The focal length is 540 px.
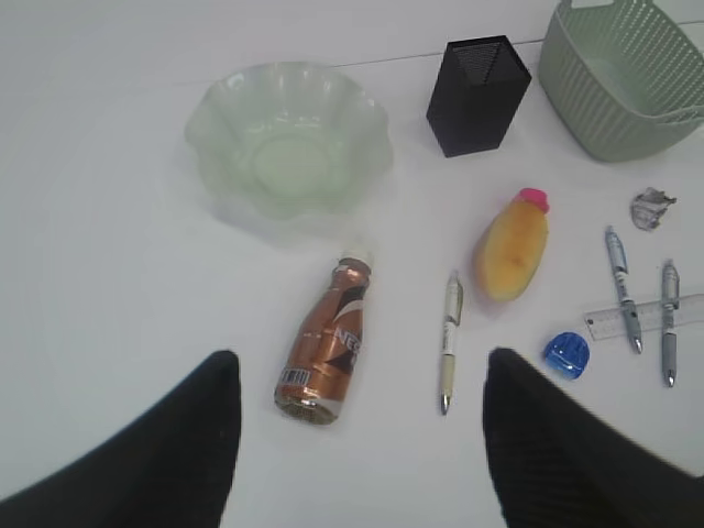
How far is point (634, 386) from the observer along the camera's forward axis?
527mm

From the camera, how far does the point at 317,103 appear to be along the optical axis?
25.05 inches

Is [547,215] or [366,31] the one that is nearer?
[547,215]

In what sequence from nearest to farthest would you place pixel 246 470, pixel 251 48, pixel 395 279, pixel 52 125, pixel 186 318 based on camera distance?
pixel 246 470, pixel 186 318, pixel 395 279, pixel 52 125, pixel 251 48

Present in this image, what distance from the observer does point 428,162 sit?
642 mm

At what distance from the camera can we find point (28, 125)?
0.61 meters

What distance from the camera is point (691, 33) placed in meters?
0.82

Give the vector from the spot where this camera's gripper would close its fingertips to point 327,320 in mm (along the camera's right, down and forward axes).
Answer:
(-24, 33, 348)

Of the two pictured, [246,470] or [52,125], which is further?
[52,125]

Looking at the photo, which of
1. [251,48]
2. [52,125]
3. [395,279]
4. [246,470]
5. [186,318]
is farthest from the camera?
[251,48]

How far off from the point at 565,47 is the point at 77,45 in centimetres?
59.9

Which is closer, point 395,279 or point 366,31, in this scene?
point 395,279

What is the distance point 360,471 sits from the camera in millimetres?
462

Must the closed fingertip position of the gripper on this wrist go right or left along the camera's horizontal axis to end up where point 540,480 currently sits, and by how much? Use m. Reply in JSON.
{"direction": "right", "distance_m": 0.028}

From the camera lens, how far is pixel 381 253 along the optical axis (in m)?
0.57

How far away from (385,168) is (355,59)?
0.23 meters

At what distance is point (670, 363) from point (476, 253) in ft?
0.70

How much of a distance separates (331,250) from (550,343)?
235mm

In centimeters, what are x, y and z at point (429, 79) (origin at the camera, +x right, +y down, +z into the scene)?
(10.1, -21.9, 71.3)

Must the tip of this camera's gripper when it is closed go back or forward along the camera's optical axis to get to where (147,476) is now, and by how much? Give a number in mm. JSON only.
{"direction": "back", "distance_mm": 48}

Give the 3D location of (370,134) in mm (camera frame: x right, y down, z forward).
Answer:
(19, -125, 607)

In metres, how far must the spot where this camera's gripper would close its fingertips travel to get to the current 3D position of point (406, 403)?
0.39

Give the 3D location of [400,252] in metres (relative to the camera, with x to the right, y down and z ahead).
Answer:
(0.051, 0.007, 0.575)

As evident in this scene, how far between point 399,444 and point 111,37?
59.8cm

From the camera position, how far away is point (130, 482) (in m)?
0.07

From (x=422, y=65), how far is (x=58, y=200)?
470 mm

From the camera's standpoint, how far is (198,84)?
0.67 meters
